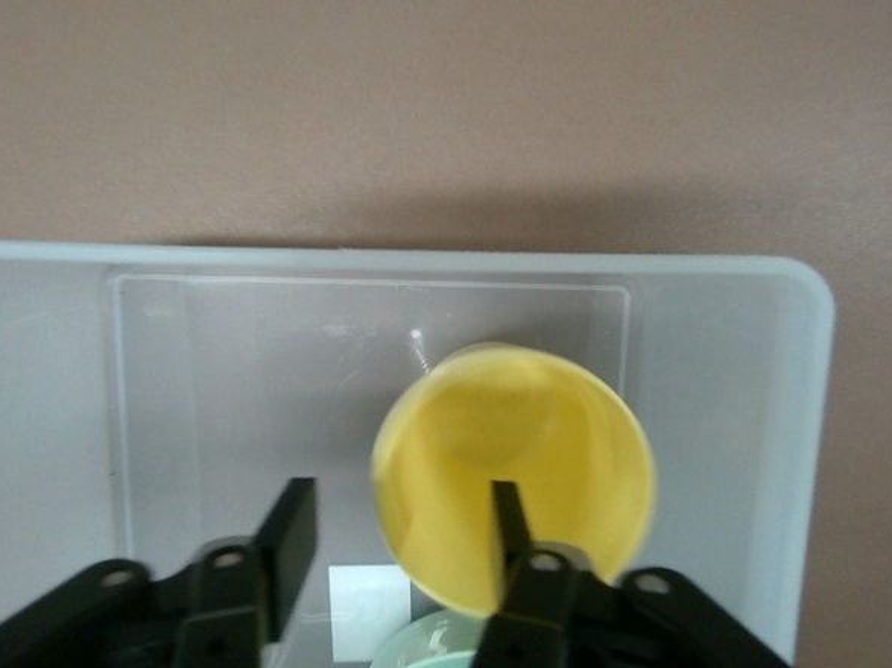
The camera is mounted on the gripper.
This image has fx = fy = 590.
[request] Please state the horizontal and vertical adjustment that aligns the gripper's axis with the cup at (515, 456).
[reply] 1.6 inches right / 0.0 inches up
[request] By how much should the gripper move forward to bring its tips level with the cup at (515, 456)?
[reply] 2.4 inches
